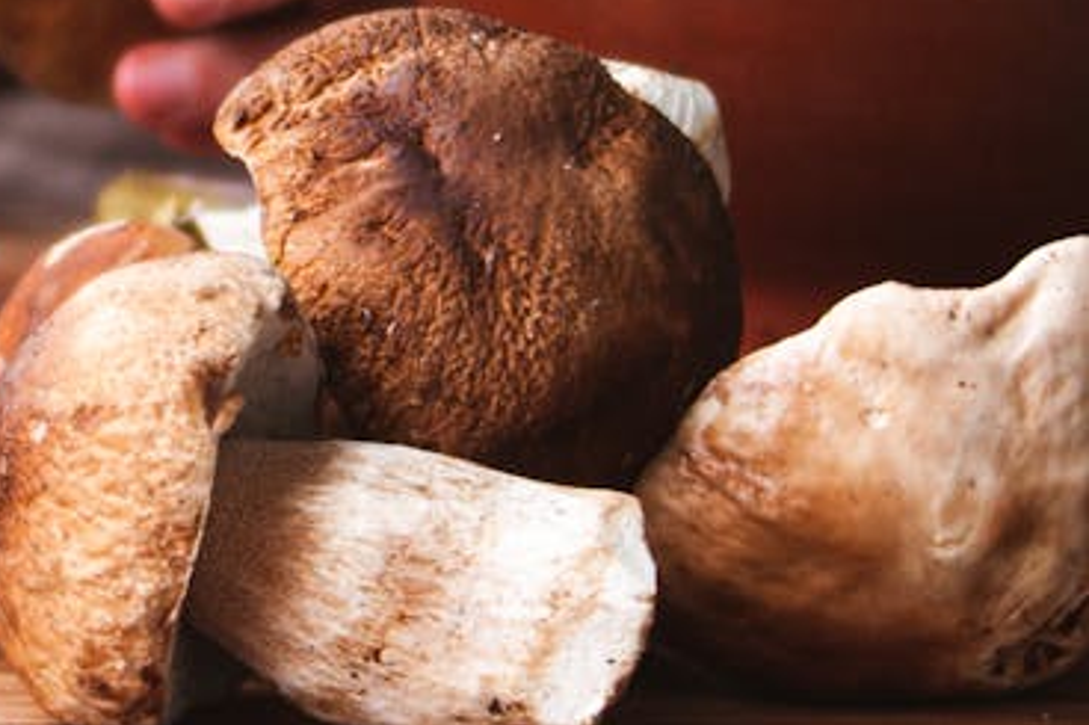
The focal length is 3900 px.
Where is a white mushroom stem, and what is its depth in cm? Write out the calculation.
Location: (424, 593)
Endpoints: (205, 540), (637, 646)
Apparent span = sqrt((637 - 205)**2 + (646 - 540)**2) = 445 px
True span ~ 7.4 cm
Distance from the camera = focal length * true span / apparent span = 3900 * 7.4 / 445 = 64.9 cm
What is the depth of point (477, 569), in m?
0.641
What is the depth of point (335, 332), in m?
0.653
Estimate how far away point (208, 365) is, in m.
0.633
